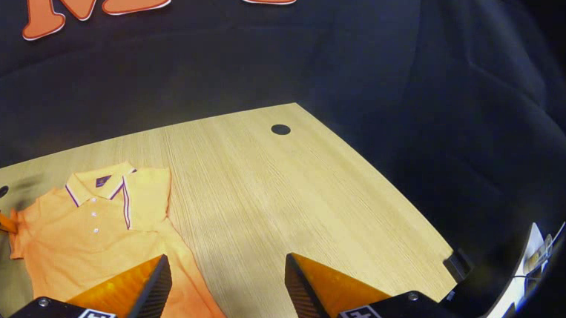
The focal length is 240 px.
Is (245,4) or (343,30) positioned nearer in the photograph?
(245,4)

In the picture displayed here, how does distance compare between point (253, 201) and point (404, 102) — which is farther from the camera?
point (404, 102)

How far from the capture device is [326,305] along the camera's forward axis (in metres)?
0.089

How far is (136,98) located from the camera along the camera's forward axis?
49.0cm

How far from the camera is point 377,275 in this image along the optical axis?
31.4 centimetres

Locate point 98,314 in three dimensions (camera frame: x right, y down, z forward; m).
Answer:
(-0.063, 0.069, 0.050)

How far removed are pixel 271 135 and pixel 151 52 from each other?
374 millimetres

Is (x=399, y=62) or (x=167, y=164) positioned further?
(x=399, y=62)

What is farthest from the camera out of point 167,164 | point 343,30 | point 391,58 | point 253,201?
point 391,58

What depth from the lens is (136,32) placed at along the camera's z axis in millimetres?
367

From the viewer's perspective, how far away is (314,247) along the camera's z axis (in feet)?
1.157

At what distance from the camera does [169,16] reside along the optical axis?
1.243 feet

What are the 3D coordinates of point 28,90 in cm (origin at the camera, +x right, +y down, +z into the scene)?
(-58.4, -20.0, 29.3)

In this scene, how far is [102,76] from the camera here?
0.399 m

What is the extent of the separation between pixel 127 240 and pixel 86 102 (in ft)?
1.339

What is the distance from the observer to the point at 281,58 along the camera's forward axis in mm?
598

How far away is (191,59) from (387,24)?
60.4cm

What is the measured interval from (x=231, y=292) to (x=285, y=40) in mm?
631

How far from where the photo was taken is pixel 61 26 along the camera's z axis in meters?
0.249

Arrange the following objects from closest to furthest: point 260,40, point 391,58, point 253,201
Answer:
point 253,201 < point 260,40 < point 391,58

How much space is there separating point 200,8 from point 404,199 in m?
0.623

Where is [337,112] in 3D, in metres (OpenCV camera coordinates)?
(0.201, -0.184, 0.820)

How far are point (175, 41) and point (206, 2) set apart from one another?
0.125 meters
